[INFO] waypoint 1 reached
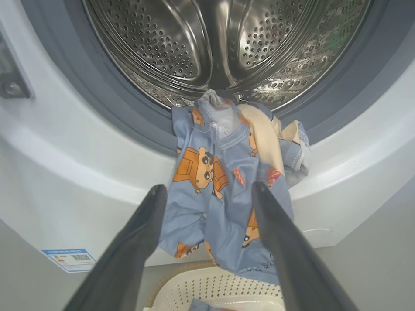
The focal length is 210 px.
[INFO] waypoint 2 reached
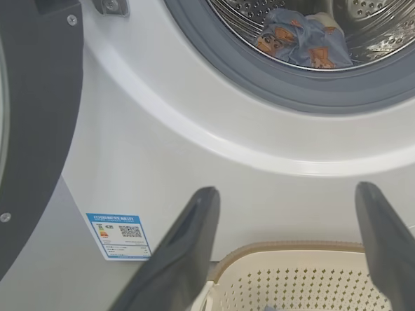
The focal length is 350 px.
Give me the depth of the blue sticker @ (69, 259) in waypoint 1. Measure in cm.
about 34.9 cm
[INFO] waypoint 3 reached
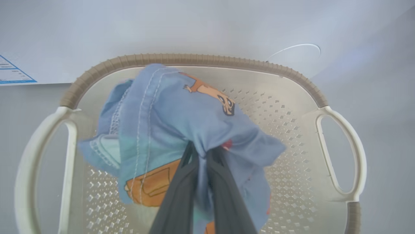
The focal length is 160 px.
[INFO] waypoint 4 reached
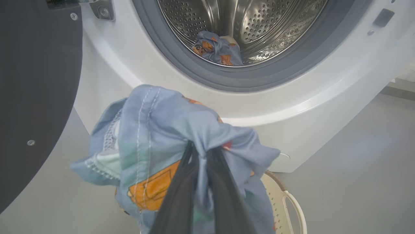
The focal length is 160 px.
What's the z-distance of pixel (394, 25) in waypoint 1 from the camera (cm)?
about 19.1 cm
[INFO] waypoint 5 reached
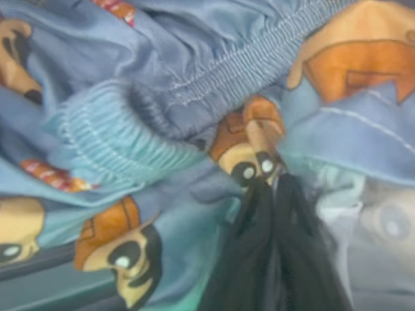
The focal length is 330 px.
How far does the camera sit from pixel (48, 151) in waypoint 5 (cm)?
about 10.3 cm
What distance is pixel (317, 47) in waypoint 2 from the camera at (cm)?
about 48.0 cm
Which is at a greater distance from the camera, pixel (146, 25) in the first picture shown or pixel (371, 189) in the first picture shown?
pixel (146, 25) in the first picture shown
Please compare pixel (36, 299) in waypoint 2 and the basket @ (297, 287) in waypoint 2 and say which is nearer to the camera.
the basket @ (297, 287) in waypoint 2
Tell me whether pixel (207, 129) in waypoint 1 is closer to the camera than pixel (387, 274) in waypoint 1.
yes
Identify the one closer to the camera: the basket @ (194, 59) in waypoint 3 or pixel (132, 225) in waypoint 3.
the basket @ (194, 59) in waypoint 3
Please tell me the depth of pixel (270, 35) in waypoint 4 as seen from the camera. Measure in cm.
about 58.5 cm
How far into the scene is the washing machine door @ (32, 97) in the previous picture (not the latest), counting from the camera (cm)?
about 15.2 cm
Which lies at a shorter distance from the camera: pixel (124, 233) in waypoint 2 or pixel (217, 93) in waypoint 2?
pixel (217, 93) in waypoint 2
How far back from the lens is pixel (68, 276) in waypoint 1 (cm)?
about 41.7 cm
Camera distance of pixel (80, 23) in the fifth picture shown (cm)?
about 10.9 cm
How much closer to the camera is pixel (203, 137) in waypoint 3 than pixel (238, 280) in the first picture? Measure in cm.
30.2 cm
